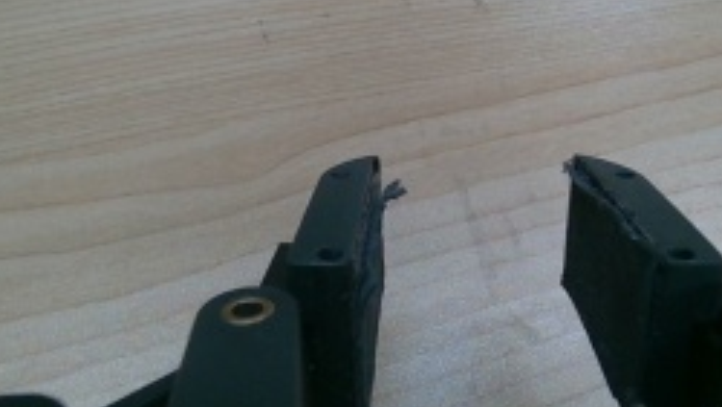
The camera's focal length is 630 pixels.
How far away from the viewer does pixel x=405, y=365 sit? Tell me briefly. Its depth is about 13.7cm.
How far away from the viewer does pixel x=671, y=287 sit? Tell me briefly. Its depth is about 7.4cm.
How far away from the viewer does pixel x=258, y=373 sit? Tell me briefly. Its depth is about 6.4cm.
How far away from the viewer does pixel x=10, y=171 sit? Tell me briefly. Its depth is about 16.3cm.
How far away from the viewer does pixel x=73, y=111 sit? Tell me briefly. Its depth is about 17.1cm.
